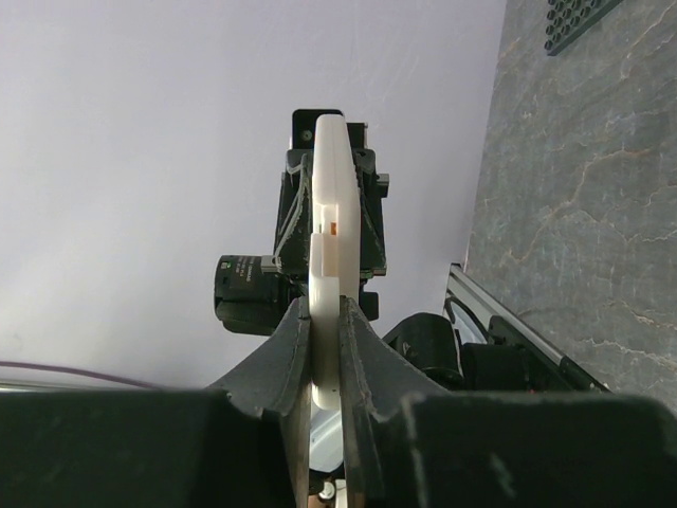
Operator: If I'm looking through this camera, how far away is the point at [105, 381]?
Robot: Approx. 792 mm
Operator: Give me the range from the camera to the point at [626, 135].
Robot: Approx. 361 mm
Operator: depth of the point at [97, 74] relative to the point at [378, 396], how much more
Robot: Approx. 611 mm
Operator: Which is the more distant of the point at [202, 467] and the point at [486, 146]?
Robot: The point at [486, 146]
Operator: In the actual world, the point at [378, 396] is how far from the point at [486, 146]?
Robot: Approx. 657 mm
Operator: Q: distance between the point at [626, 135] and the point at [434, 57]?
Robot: Approx. 403 mm
